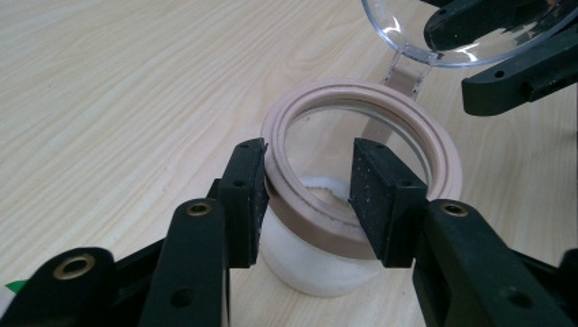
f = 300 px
(1) From the camera's point of view, which is nearer: pixel (153, 78) or pixel (154, 142)?
Options: pixel (154, 142) | pixel (153, 78)
Solution: pixel (154, 142)
(2) When you look at this photo, can you tell me which of the two, pixel (60, 136) or pixel (198, 40), is positioned farther away from the camera that took it?
Options: pixel (60, 136) | pixel (198, 40)
Solution: pixel (198, 40)
(3) Pixel (379, 256) is how far from the camera?
Options: 4.2 centimeters | 8.5 centimeters | 2.1 centimeters | 1.0 centimeters
Solution: 8.5 centimeters
(4) Does the camera see pixel (97, 168) at a greater distance than pixel (447, 32)?
Options: No | Yes
Solution: Yes
(5) How long would a straight line from pixel (198, 40) to pixel (153, 78) be?
Options: 4.3 centimeters | 6.8 centimeters
Solution: 6.8 centimeters
